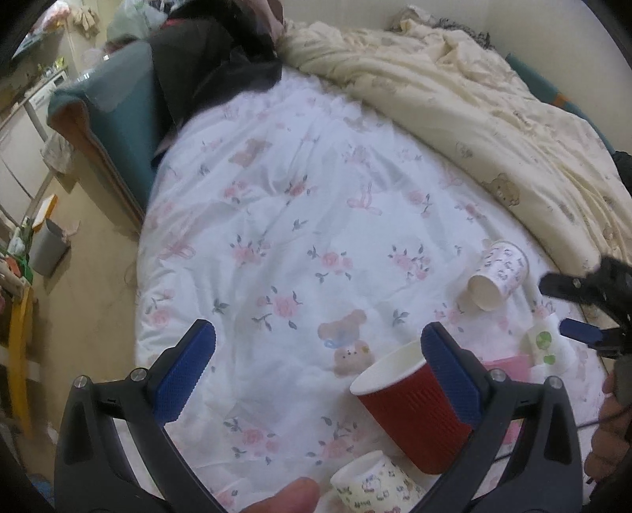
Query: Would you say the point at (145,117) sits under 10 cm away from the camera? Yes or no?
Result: no
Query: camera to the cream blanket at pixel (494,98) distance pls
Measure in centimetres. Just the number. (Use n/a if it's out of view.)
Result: 44.6
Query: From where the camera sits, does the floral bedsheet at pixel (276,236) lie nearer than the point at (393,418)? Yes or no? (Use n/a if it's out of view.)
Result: no
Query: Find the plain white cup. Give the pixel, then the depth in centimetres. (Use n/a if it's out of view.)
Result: n/a
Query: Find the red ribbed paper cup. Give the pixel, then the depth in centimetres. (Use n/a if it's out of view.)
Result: (410,410), 14.2 cm
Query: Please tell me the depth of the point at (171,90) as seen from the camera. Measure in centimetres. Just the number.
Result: 27.5
